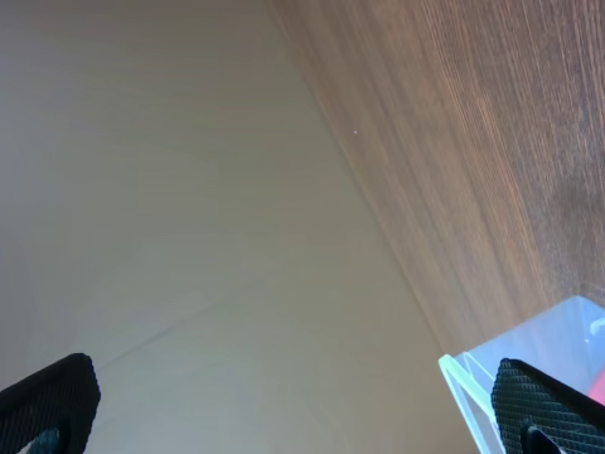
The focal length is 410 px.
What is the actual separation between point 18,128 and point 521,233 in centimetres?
59.5

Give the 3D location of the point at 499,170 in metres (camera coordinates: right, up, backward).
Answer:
(0.130, 0.037, -0.272)

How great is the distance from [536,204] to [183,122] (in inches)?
18.05

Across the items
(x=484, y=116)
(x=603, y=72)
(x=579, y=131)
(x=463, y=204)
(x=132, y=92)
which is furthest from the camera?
(x=132, y=92)

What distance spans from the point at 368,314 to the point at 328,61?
1.441 feet

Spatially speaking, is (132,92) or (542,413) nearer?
(542,413)

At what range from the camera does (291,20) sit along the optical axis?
1.609 feet

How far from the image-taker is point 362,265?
0.691m

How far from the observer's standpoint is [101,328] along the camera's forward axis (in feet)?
2.037

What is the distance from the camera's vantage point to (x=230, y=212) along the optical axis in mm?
616

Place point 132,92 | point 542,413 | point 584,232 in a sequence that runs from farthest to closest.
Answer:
point 132,92, point 584,232, point 542,413

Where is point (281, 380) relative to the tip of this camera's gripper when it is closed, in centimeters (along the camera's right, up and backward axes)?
(-3.5, -23.5, -62.5)

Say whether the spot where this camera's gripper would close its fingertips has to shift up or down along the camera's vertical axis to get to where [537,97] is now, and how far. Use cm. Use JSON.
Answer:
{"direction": "up", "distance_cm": 9.9}

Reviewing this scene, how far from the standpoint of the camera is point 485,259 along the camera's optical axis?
0.373 m

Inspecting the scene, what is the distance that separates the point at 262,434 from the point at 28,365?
0.407m

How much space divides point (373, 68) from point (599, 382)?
282 millimetres

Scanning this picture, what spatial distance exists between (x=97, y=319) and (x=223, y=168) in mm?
301

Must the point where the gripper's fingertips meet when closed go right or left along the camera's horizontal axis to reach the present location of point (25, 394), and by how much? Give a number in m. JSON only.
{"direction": "left", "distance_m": 0.047}

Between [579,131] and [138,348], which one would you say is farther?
[138,348]

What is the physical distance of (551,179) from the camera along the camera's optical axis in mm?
230

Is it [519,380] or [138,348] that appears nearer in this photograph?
[519,380]

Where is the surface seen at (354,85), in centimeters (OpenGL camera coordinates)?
(5.4, 14.7, -42.3)

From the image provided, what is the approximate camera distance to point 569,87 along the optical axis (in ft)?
0.602

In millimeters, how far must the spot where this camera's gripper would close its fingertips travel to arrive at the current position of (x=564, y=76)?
180

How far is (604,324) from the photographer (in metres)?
0.251

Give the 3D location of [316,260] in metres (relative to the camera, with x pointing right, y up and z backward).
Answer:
(0.023, -0.054, -0.669)

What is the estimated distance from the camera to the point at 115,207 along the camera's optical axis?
0.576m
